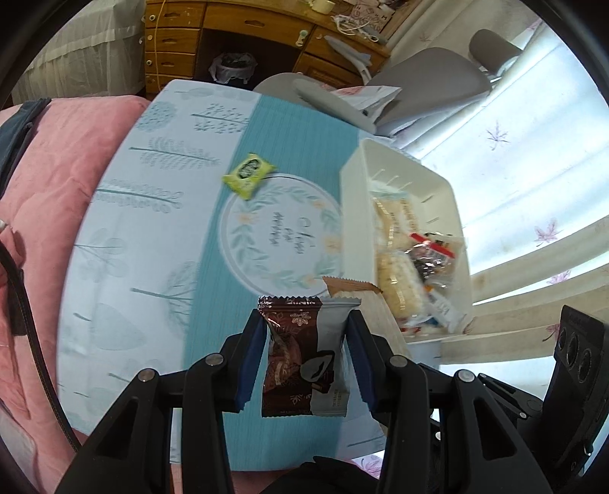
Question: Give a pixel on the grey chair, and its distance along the optical axis in cm. (Use 'missing' if it's out of view.)
Answer: (430, 80), 47 cm

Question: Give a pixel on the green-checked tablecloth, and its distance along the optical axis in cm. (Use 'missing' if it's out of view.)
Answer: missing

Question: Give me the depth of the point at (285, 406). A rough figure will do. Answer in a sentence.
Answer: The point at (285, 406) sits about 11 cm away.

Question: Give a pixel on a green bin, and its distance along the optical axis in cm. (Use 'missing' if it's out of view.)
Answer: missing

Question: The point at (146, 381) is how far from the camera? A rough figure will do. Answer in a sentence.
Answer: The point at (146, 381) sits about 6 cm away.

Question: Does this frame include the small green packet?
Answer: yes

Question: Do you have the table in sight?
Answer: yes

